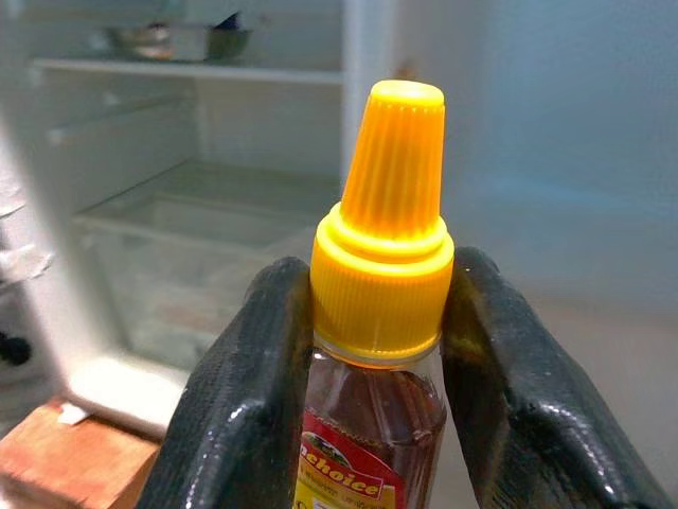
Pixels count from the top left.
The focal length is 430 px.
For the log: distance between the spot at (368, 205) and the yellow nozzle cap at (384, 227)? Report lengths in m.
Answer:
Roughly 0.005 metres in a straight line.
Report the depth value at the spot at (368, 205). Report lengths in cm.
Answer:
7.1 centimetres, roughly.
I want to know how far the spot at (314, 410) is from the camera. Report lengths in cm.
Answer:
Depth: 9.0 centimetres.
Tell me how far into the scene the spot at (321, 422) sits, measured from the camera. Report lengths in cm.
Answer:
Around 8.9 centimetres.
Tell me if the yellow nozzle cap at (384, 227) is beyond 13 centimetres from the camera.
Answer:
no
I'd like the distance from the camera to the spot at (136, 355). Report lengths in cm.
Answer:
Its depth is about 62.7 centimetres.
